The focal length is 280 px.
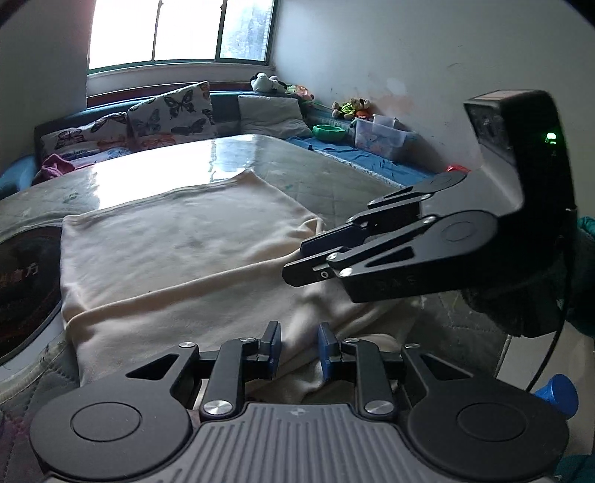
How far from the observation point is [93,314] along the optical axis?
0.142 metres

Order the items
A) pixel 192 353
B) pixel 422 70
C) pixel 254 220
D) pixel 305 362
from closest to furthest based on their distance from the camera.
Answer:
pixel 192 353, pixel 305 362, pixel 254 220, pixel 422 70

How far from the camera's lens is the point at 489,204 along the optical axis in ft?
0.351

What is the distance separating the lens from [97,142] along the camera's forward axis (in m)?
1.207

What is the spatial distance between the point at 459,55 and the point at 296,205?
6.732 ft

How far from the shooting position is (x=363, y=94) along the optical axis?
199.2 cm

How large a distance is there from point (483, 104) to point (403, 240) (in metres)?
0.083

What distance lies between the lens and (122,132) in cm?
132.2

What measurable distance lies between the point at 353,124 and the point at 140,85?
1900 millimetres

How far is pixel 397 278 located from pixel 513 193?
0.235ft

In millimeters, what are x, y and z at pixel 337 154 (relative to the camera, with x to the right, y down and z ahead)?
(262, -721, 1729)

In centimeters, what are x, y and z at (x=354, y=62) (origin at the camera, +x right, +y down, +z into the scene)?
(48.6, -174.1, 189.6)

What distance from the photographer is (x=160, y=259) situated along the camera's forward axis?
218 mm

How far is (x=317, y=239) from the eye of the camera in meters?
0.208

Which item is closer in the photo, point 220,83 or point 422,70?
point 422,70

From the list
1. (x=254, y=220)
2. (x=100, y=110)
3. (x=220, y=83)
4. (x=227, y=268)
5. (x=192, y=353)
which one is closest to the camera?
(x=192, y=353)

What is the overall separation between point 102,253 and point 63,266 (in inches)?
1.77

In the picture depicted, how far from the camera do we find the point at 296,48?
7.279ft

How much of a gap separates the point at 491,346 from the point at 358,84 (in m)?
2.435

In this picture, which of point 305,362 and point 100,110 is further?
point 100,110

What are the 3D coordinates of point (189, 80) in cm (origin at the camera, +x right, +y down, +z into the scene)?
(-103.0, -173.1, 205.2)

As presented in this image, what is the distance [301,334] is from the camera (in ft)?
0.520

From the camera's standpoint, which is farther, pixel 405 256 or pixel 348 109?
pixel 348 109
